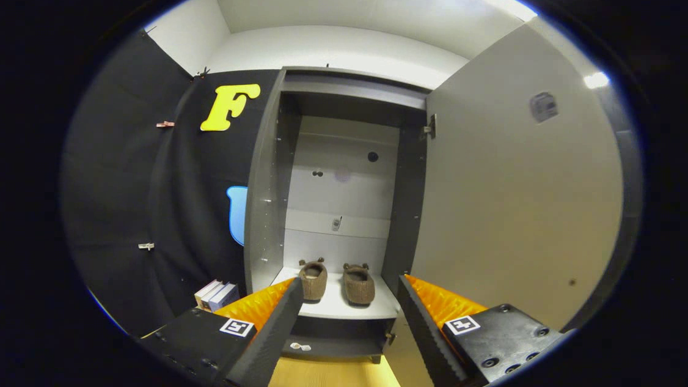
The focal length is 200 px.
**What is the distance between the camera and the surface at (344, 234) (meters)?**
0.625

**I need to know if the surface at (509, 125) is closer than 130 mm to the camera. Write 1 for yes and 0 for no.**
0

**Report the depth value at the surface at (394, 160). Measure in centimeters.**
63.2

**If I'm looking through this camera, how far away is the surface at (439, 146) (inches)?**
13.6

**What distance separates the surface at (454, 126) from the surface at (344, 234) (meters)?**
0.476

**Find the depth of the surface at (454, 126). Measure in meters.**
0.295

